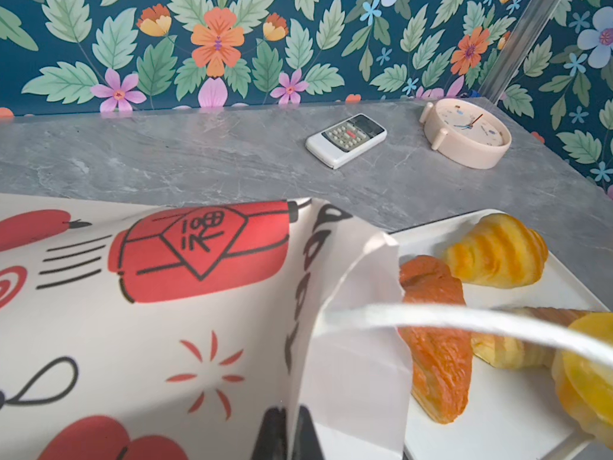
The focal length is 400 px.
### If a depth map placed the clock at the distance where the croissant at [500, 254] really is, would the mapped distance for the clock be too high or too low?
too low

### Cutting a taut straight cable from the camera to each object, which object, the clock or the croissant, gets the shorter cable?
the croissant

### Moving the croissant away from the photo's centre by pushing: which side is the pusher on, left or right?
left

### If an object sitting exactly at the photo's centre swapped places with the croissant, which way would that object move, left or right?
right

